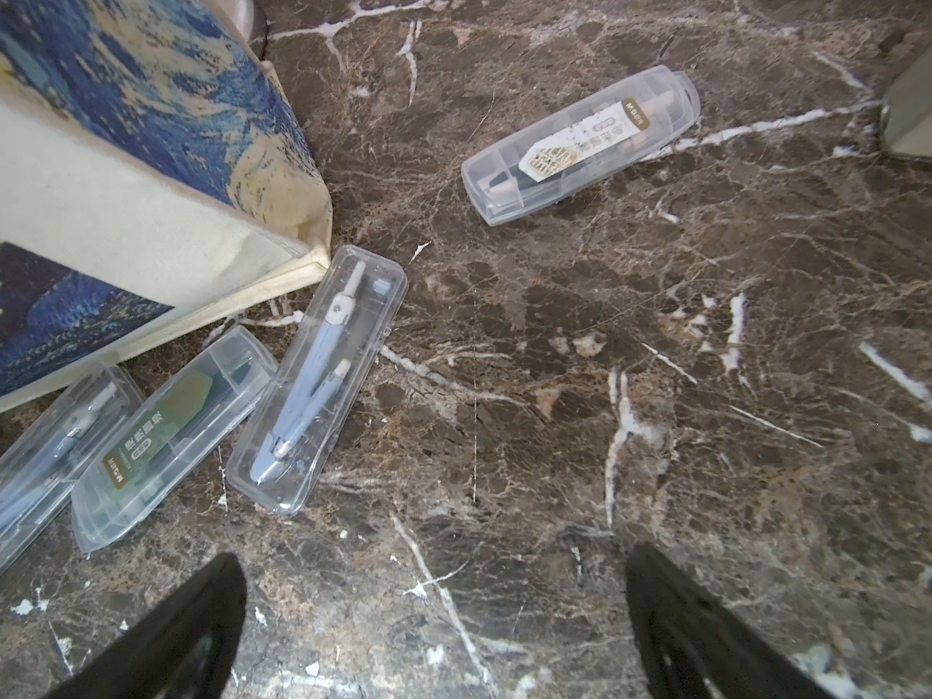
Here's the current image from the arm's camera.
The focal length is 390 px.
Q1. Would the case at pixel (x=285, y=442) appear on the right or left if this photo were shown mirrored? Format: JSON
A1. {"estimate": "right"}

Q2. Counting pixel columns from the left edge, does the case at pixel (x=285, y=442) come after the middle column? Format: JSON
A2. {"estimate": "no"}

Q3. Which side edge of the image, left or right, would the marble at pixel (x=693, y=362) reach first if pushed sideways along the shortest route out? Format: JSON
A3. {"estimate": "right"}

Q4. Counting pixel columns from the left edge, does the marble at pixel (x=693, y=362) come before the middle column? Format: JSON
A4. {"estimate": "no"}

